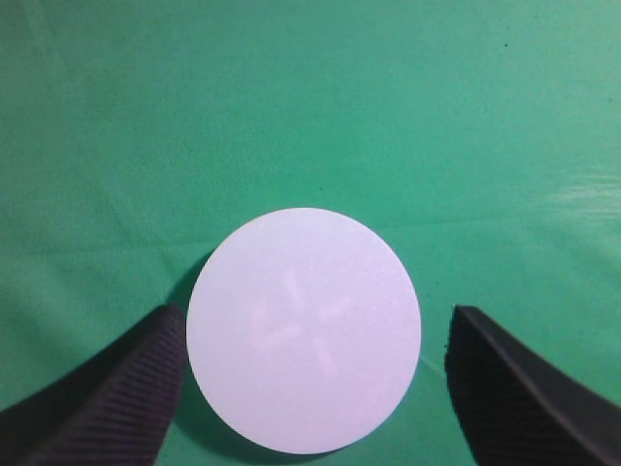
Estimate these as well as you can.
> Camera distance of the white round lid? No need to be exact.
0.24 m.
